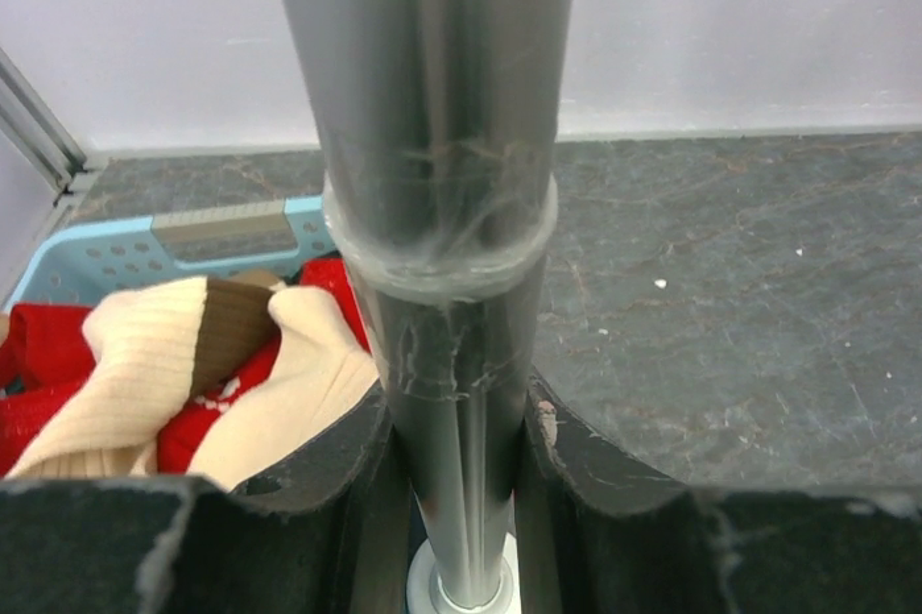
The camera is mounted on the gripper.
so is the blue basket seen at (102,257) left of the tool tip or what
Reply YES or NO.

YES

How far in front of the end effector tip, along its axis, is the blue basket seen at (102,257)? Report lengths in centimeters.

16.0 centimeters

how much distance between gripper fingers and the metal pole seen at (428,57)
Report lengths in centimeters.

11.1 centimeters

